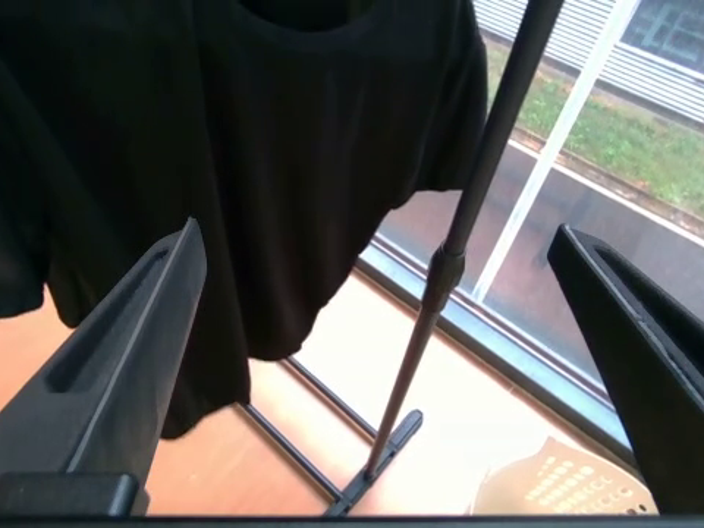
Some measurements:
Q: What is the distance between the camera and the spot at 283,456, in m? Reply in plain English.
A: Depth: 1.08 metres.
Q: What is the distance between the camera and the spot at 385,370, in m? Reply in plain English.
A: Depth: 1.22 metres.
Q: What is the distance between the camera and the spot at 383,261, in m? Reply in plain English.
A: Depth: 1.41 metres.
